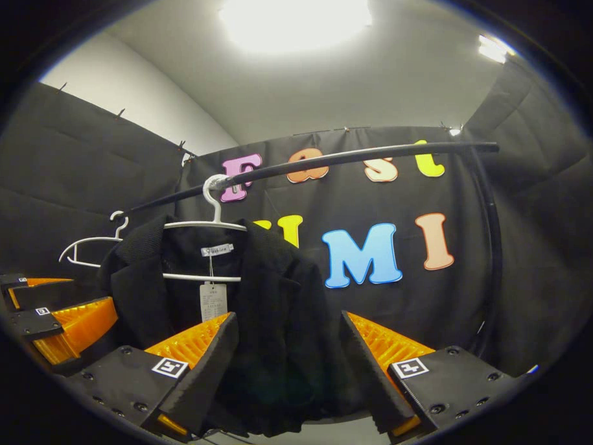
- Camera-to-spot at pixel [184, 93] range (centimeters)?
- 168.5 centimeters from the camera.
- The spot at pixel [271, 377] vs the spot at pixel [140, 270], which is nearer the lens?
- The spot at pixel [140, 270] is closest.
- What is the Euclidean distance between the spot at pixel [431, 331] and the spot at pixel [271, 377] (centimeters)?
- The distance is about 80.5 centimeters.
- Tell me the distance from the camera to the spot at pixel [245, 108]. [centimeters]
- About 204.0 centimeters.
- How much greater is the camera distance to the spot at pixel [432, 106] than to the spot at pixel [412, 325] (centimeters)?
- It's 96.5 centimeters farther away.
